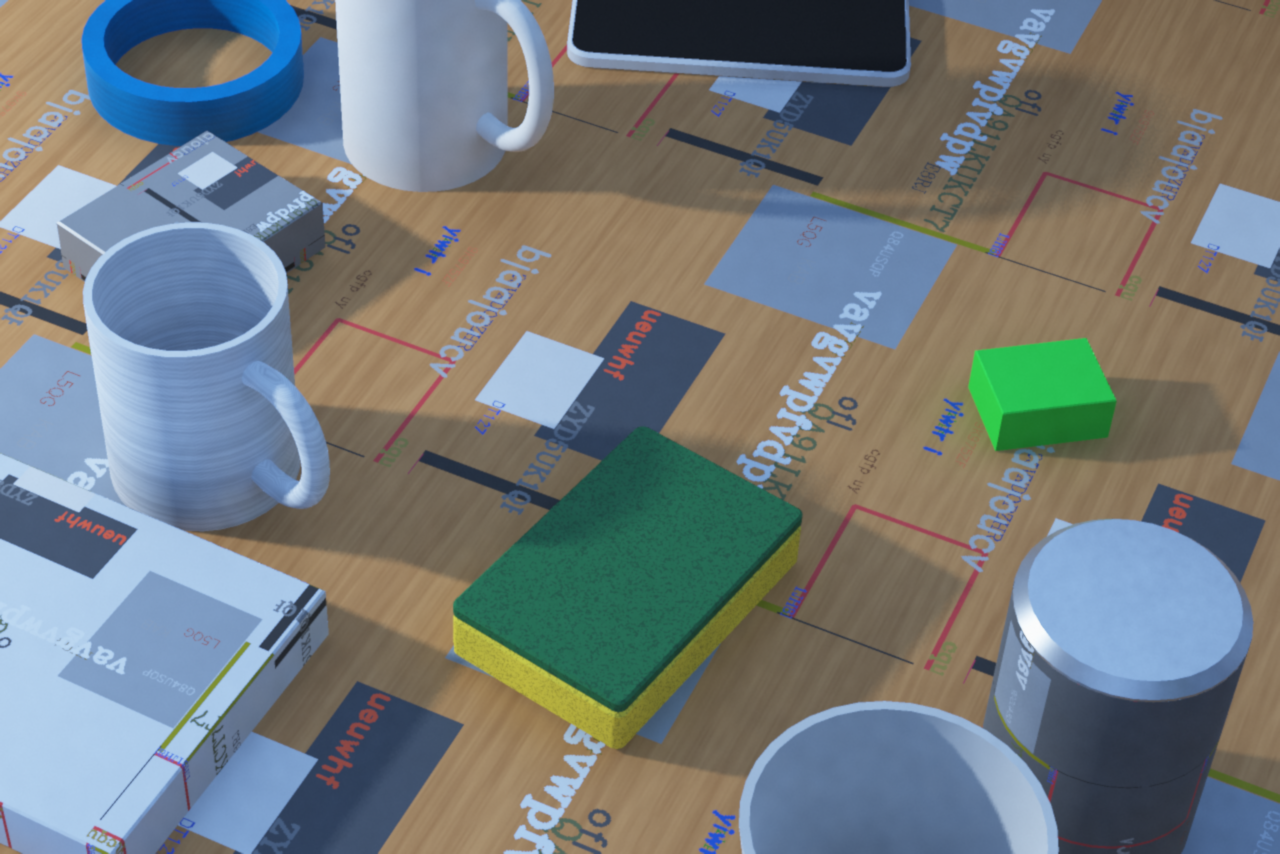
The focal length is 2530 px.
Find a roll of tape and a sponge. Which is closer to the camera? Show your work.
Roll of tape: at (200, 105), depth ≈ 107.6 cm
Sponge: at (627, 585), depth ≈ 88.6 cm
Compare the depths: 88.6 < 107.6
Answer: sponge
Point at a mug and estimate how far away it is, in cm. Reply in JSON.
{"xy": [436, 88], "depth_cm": 103.7}
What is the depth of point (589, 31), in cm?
114.7
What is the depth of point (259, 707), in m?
0.87
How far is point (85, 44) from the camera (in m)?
1.10
